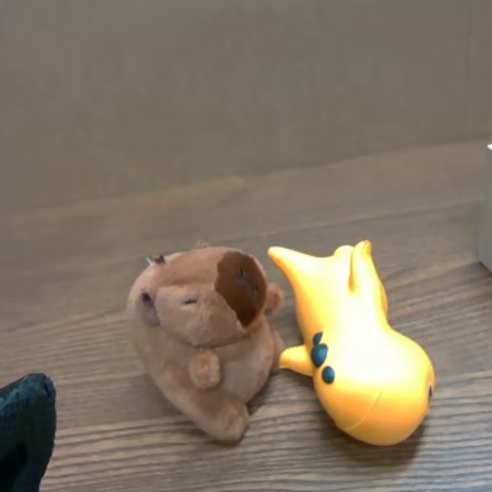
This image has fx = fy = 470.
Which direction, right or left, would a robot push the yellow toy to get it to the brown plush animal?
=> left
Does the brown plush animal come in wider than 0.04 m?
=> yep
